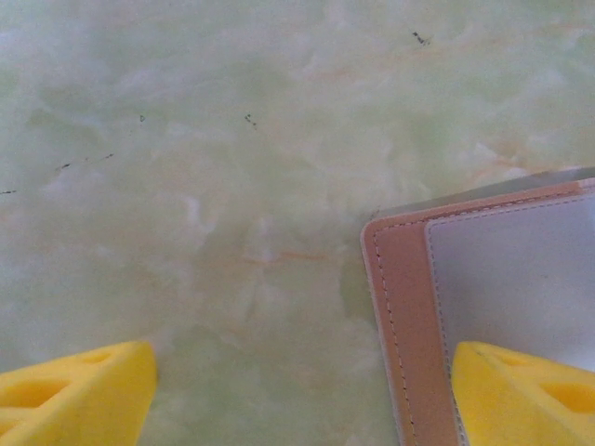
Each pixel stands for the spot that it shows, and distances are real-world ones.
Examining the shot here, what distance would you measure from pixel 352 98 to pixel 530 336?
0.267ft

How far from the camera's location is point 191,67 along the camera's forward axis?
9.9 centimetres

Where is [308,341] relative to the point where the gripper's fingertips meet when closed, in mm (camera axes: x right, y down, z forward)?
(2, 2, 1)

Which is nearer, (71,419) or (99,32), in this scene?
(71,419)

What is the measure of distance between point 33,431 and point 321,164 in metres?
0.079

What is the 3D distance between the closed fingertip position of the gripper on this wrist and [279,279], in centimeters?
1.6

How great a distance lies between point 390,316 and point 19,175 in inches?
4.16

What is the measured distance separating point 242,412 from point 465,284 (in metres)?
0.069

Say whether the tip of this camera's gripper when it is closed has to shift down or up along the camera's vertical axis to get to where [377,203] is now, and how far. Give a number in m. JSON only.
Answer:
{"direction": "up", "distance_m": 0.035}

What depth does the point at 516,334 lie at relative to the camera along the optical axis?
0.099 meters

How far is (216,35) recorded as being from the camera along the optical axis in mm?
100

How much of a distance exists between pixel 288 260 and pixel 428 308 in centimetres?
4.0

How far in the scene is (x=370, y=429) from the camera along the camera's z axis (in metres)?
0.096

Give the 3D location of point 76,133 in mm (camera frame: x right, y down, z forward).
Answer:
(-59, -24, 97)

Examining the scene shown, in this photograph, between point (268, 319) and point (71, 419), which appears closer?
point (71, 419)

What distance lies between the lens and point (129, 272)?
96 millimetres

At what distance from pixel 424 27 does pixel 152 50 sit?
7.6 cm

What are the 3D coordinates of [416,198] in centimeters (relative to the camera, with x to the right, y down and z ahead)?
(3.3, -0.7, 10.0)

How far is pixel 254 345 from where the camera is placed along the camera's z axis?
9.6 centimetres

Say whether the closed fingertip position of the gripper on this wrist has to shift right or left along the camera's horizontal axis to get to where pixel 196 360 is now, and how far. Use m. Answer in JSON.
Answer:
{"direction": "left", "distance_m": 0.028}

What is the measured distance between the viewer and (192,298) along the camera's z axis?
0.096m

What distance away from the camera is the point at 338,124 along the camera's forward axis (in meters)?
0.100

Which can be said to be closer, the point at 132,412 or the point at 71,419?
the point at 71,419

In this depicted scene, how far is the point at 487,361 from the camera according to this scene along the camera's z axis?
0.256ft

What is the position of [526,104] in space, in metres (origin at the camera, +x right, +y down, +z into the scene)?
(0.065, -0.033, 0.102)
